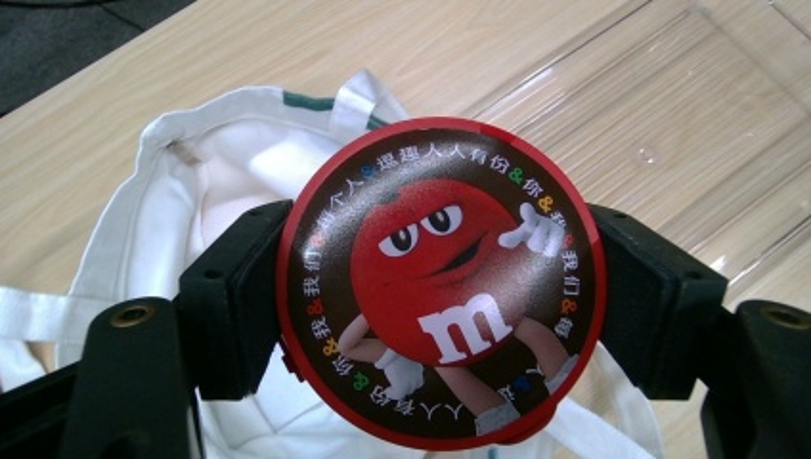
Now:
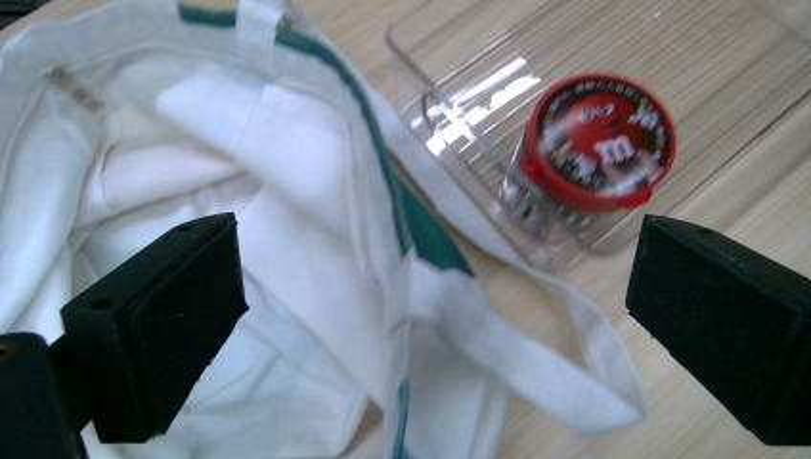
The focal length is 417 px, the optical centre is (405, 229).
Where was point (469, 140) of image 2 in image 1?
hidden
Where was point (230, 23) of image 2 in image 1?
[327, 108]
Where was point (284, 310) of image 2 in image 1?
hidden
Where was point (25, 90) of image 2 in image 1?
[149, 161]
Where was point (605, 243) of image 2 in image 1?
hidden
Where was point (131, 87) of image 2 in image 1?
[223, 145]
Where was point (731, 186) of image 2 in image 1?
[746, 256]
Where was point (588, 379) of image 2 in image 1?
[624, 437]
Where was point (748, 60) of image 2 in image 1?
[771, 139]
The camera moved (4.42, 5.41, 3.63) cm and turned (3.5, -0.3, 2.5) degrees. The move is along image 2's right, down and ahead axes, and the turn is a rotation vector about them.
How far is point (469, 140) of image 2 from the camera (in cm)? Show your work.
In image 1: hidden, so can't triangulate
Depth by eye: about 27.7 cm
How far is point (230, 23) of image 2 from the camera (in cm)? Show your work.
In image 1: (327, 108)
Lens distortion: small
With the camera's turn undone = (327, 108) rotated by (-3.5, 0.3, -2.5) degrees = (326, 139)
Disparity in y = 139 - 23 = 116 px
Pixels from centre = 139 - 229 = -90 px
Depth = (focal length * move down - pixels from centre * move ahead) / disparity = (417 * 5.41 - (-90) * 3.63) / 116 = (2255.97 - (-326.7)) / 116 = 2582.67 / 116 = 22.3 cm
